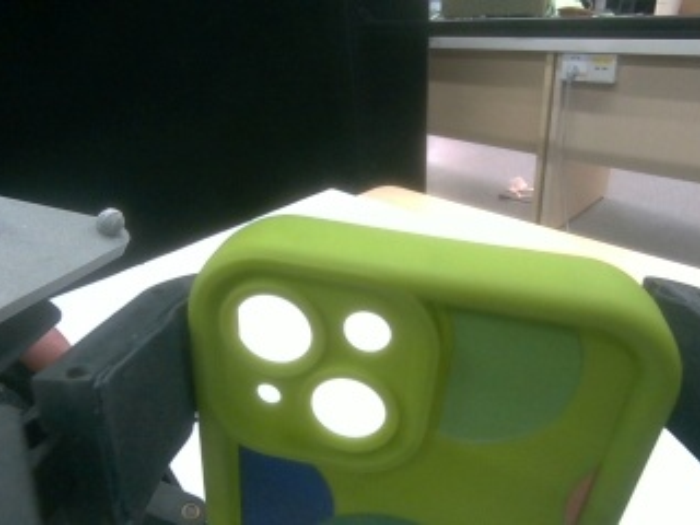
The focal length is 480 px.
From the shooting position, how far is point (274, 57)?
4.366 feet

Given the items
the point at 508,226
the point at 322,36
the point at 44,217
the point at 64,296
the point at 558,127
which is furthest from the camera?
the point at 558,127

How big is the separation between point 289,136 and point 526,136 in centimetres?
85.7

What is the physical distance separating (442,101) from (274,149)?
2.693 ft

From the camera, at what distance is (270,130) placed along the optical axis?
1.38 metres

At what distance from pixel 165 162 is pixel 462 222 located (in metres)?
0.86

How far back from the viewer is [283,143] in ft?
4.68

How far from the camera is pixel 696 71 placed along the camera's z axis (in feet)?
4.07

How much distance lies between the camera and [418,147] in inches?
56.89

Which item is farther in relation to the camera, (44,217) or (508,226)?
(508,226)

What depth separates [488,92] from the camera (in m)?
1.72

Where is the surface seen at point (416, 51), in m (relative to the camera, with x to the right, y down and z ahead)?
(0.188, -0.590, 1.316)

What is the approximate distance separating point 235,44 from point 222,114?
7.09 inches

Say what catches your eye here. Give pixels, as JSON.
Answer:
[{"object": "case", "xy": [506, 383]}]

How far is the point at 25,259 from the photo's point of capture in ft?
0.30

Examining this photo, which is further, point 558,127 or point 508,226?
point 558,127

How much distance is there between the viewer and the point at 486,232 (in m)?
0.51

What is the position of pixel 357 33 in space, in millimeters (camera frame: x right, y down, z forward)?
(25, -684, 1420)
